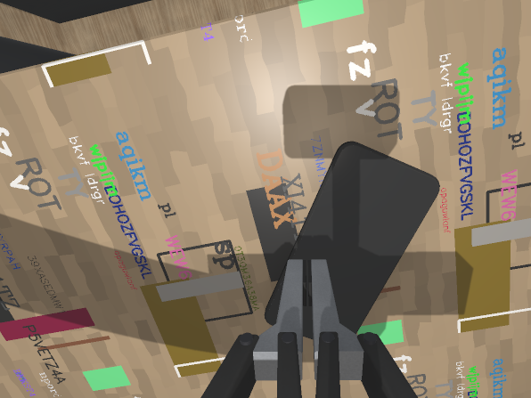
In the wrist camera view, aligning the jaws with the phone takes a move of 1.5 inches to the right and 0.1 inches up.
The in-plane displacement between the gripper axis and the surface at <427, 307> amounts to 3.9 inches to the right and 2.8 inches down.
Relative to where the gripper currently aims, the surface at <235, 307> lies 2.3 inches to the left and 2.8 inches down.
